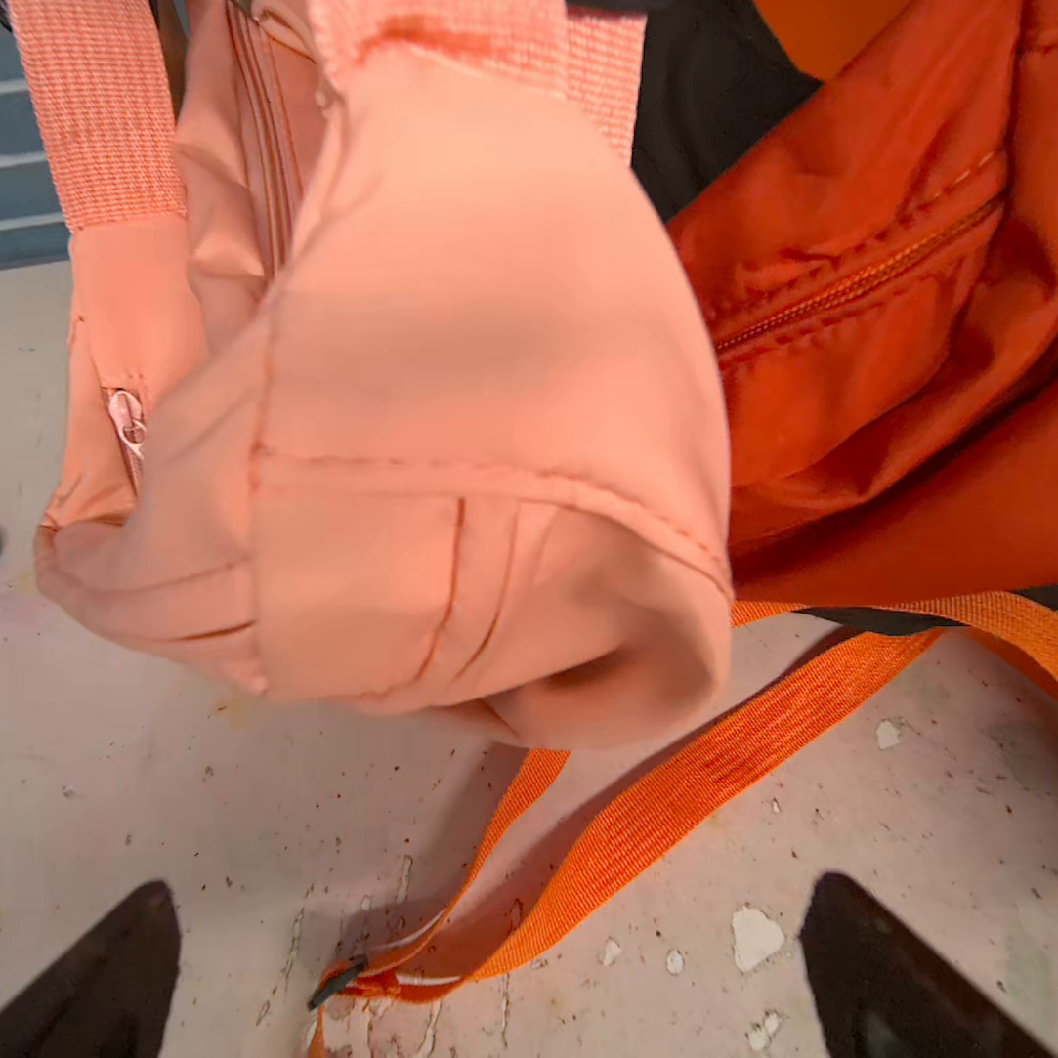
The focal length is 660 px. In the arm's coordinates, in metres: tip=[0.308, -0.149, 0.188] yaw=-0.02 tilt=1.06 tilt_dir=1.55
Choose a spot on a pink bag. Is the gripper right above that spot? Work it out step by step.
Pink bag: pixel (392, 502)
Where the gripper would land: (488, 945)
Gap right in the image ≈ -0.014 m
Gap up in the image ≈ 0.037 m
Image right, in the arm's axes = (cos(yaw), sin(yaw)) = (cos(-0.02), sin(-0.02)) = (1.000, -0.020)
Image up, in the arm's axes = (-sin(yaw), cos(yaw)) = (0.020, 1.000)
Move = gap right * image right + gap up * image up = -0.014 * (1.000, -0.020) + 0.037 * (0.020, 1.000) = (-0.013, 0.037) m
Target = tip + move = (0.308, -0.149) + (-0.013, 0.037) = (0.295, -0.112) m
Length of the move = sqrt((-0.013)^2 + 0.037^2) = 0.039 m
Lined up (within 0.02 m)? 0.039 >= 0.02, so no
